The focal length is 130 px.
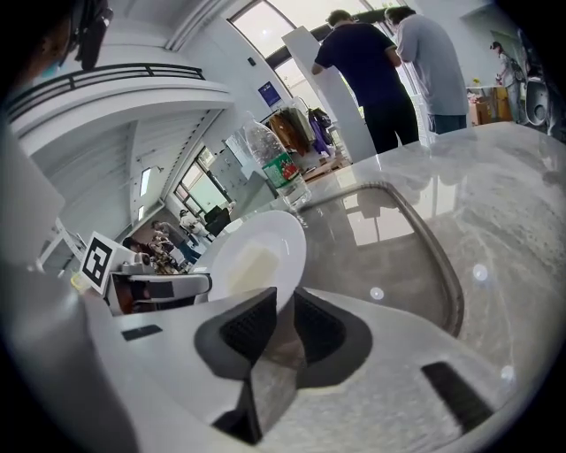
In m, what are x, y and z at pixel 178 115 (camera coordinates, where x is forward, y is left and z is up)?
(1.773, 2.082, 2.069)

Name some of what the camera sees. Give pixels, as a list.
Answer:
- plate [256,257]

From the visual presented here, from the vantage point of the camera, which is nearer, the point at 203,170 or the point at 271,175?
the point at 271,175

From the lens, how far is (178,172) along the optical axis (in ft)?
12.437

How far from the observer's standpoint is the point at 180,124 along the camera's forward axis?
81.75 inches

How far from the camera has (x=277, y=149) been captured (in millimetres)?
240

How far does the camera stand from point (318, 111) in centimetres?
192.6

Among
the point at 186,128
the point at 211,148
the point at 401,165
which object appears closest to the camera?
the point at 401,165

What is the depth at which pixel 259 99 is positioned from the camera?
84.27 inches

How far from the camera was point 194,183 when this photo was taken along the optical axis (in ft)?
13.797

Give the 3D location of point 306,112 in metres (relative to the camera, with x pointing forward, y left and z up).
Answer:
(1.994, -0.397, 1.944)

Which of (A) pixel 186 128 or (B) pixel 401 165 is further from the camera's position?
(A) pixel 186 128

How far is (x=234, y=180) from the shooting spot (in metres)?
3.023

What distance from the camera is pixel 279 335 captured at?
0.365 ft

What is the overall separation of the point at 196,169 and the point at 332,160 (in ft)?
13.697

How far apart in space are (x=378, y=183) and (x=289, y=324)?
247mm

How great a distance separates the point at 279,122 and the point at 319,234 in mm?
2590

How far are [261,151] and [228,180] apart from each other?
127.49 inches
